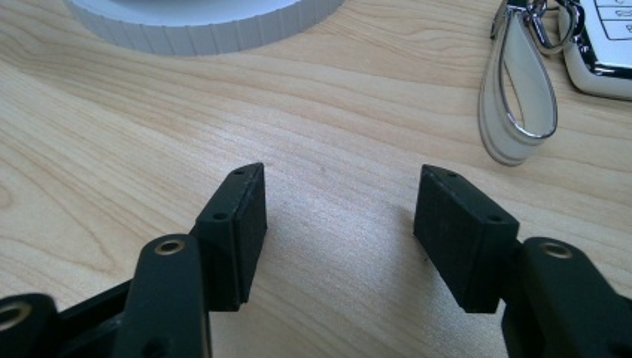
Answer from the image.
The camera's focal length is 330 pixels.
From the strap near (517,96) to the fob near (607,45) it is 3.9 cm.
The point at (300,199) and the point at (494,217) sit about 6.3 cm from each other.
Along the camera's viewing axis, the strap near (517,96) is 13.7 cm out.
